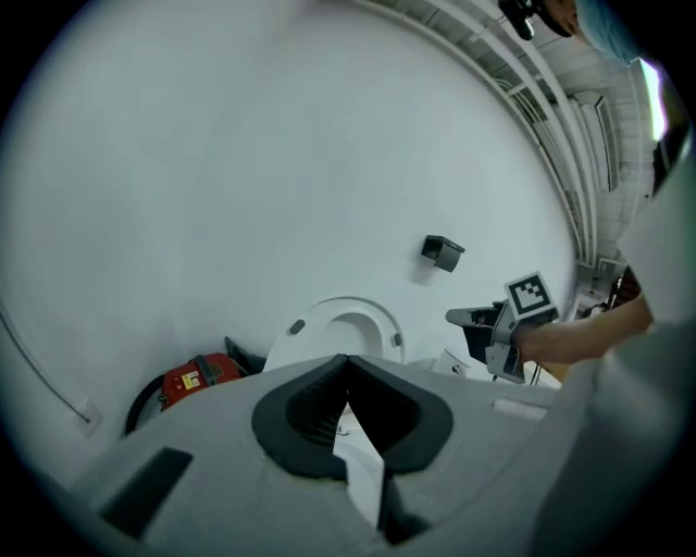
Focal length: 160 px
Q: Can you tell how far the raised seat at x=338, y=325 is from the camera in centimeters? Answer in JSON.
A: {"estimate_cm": 38.8}
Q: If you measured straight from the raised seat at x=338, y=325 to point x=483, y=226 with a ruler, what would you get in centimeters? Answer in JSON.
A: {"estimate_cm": 104.7}
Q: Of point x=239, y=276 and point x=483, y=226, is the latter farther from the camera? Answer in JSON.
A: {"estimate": true}
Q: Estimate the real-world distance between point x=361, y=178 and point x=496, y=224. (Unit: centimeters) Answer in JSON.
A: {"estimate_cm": 95.9}
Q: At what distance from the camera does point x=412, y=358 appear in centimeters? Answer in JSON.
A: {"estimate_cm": 92.8}
